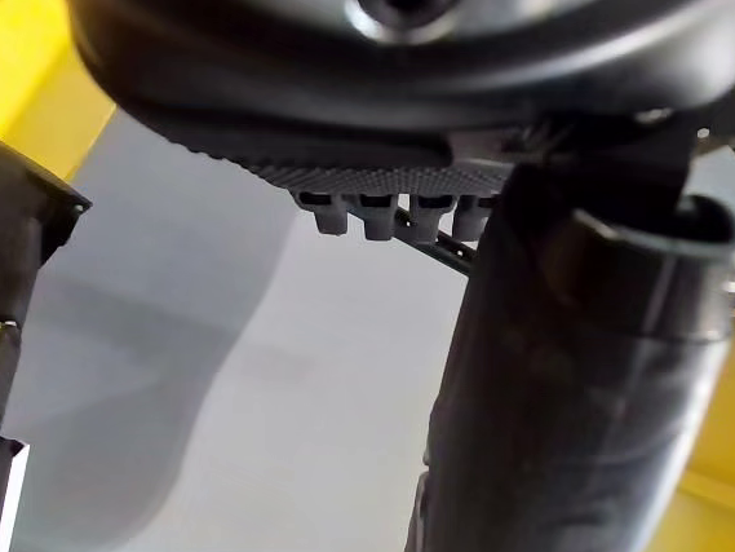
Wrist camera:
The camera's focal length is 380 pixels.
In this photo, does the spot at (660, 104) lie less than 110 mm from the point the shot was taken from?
Yes
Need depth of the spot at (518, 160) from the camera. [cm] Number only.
5.3
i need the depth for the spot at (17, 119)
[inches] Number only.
11.9
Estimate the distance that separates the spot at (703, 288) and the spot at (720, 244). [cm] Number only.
0.4
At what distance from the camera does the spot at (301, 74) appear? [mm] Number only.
46
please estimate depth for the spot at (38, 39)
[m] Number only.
0.281
